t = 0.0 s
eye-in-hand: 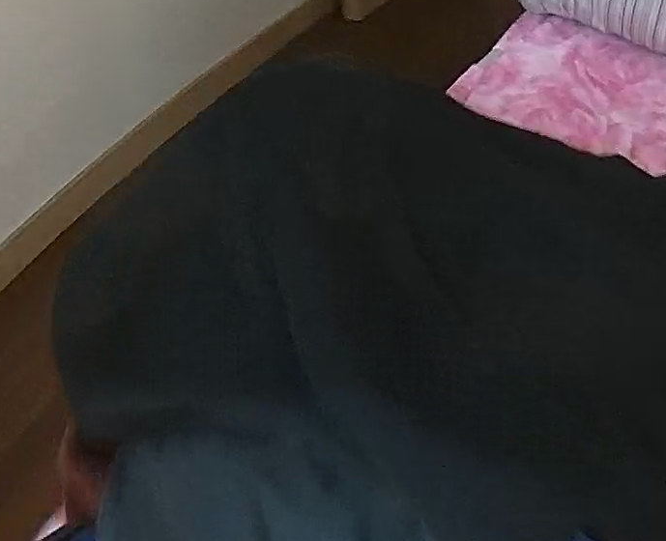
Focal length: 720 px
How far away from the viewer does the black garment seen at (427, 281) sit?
About 358 mm.
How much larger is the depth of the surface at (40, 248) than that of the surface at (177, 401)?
About 1039 mm.
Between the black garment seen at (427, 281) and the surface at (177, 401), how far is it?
About 139 mm.
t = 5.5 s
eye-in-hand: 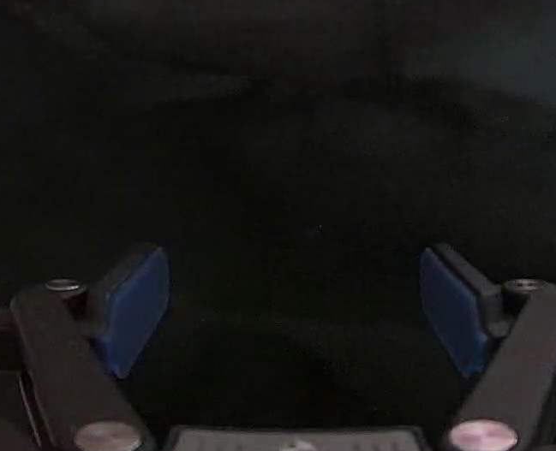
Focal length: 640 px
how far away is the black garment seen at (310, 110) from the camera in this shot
About 233 mm.
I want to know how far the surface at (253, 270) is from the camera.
About 220 mm.
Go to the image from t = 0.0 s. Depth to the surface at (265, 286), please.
About 338 mm.
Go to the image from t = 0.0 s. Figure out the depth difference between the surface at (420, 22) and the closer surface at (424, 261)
About 1504 mm.
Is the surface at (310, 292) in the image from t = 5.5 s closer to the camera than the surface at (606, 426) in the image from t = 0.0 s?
Yes.
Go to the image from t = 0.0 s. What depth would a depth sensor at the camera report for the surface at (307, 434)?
About 308 mm.
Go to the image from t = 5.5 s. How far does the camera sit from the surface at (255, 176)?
About 228 mm.
